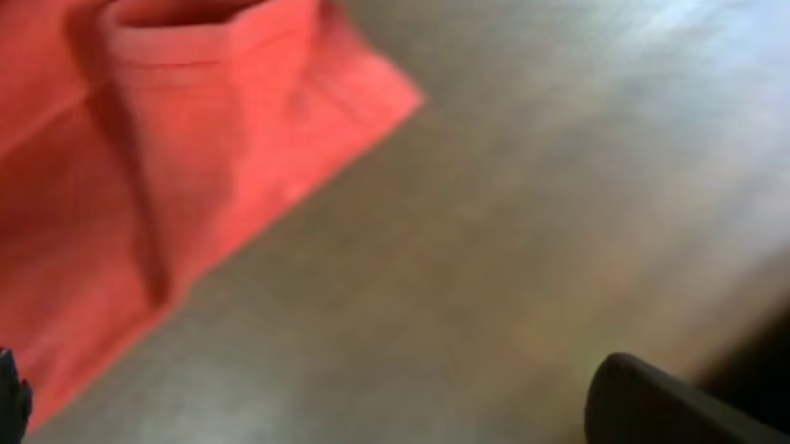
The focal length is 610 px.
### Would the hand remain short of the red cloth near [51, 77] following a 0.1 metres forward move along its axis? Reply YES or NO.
NO

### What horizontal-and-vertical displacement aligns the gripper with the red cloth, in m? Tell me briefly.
Roughly 0.055 metres left and 0.033 metres up.

